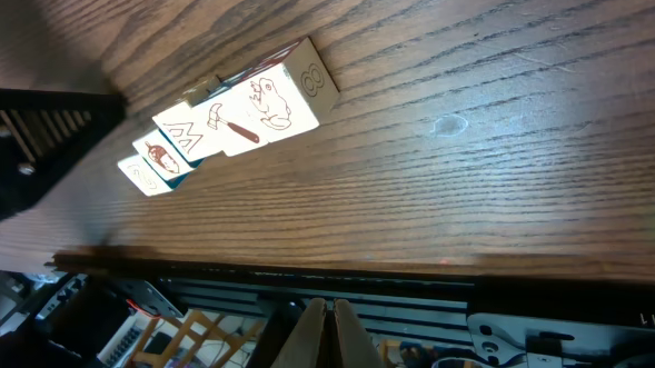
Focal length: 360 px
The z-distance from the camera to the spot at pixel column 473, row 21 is 13.2 cm.
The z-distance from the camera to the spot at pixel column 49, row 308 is 38.0 cm.
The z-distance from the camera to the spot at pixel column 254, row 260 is 31.2 cm.
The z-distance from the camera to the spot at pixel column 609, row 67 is 12.6 cm.
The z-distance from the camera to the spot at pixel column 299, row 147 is 20.5 cm.
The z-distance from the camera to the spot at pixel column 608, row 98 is 13.3 cm.
